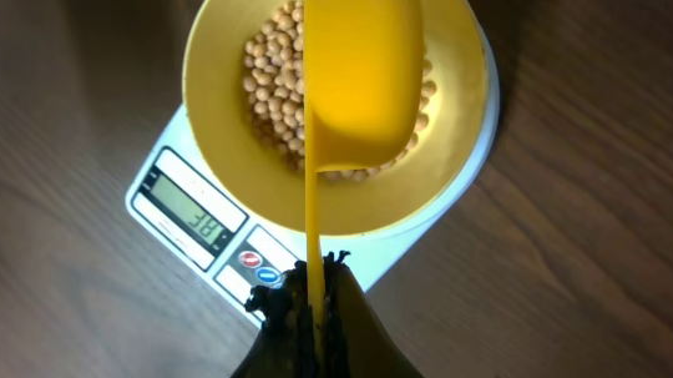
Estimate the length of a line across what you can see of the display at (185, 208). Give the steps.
Physical span: about 5.1 cm
Edges: (155, 182), (216, 235)
Span in pixels = sqrt((216 - 155)^2 + (235 - 182)^2) = 81 px
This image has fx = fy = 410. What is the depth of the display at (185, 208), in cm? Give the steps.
Depth = focal length * physical span / span in pixels = 410 * 5.1 / 81 = 25.8 cm
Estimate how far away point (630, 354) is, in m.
0.227
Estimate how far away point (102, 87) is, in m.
0.268
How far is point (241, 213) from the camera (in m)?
0.242
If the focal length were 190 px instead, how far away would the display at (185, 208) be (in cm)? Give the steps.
Depth = focal length * physical span / span in pixels = 190 * 5.1 / 81 = 12.0 cm
